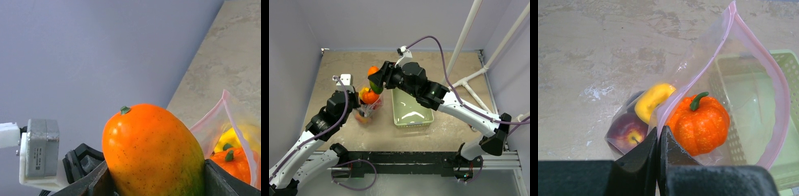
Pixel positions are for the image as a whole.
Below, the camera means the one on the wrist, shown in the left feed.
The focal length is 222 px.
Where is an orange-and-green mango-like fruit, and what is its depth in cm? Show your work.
Location: (157, 153)
Edges: (118, 193), (204, 162)
Span in the image = √((204 − 118)² + (193 − 162)²) = 91 px
True span ≈ 5.2 cm
Distance = focal length × true span ÷ span in the image = 222 × 5.2 ÷ 91 = 12.7 cm
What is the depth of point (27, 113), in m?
0.524
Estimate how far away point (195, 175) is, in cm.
12.3
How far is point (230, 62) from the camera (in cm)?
61.4
